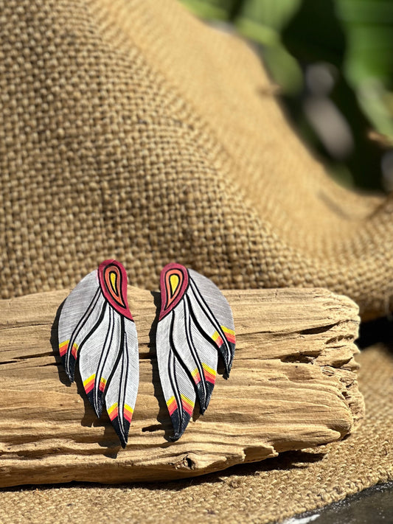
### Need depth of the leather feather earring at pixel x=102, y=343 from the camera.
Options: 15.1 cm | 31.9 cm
31.9 cm

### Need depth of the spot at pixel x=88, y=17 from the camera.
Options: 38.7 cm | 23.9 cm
38.7 cm

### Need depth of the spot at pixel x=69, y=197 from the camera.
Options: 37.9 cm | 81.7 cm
37.9 cm

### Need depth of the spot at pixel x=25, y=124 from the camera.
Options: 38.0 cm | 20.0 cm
38.0 cm

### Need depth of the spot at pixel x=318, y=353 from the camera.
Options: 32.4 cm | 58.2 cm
32.4 cm

